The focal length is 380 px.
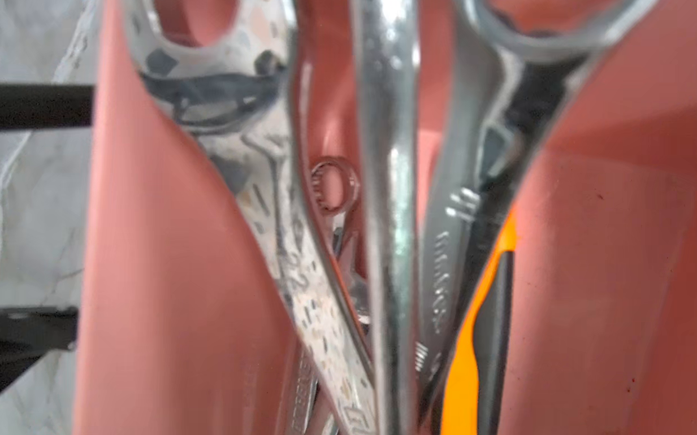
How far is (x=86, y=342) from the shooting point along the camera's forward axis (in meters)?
0.10

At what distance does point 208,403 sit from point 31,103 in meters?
0.10

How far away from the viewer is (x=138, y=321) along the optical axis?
0.342 feet

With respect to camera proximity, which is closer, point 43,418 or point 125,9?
point 125,9

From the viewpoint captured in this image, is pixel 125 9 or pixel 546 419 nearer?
pixel 125 9

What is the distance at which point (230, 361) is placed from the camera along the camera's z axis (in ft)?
0.45

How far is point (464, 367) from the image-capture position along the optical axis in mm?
120

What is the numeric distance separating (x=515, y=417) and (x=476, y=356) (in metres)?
0.03

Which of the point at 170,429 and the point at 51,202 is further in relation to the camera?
the point at 51,202

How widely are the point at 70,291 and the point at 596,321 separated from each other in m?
0.26

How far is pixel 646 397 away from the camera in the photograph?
10.6 cm

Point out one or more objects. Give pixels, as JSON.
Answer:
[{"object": "slim wrench", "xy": [390, 214]}]

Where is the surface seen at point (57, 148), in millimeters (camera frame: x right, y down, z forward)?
(-156, -33, 239)

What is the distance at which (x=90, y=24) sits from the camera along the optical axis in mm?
230

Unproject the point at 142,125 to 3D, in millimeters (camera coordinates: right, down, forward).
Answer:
(-46, -19, 97)

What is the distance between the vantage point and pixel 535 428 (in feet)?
0.40

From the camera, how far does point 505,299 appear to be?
0.12 meters
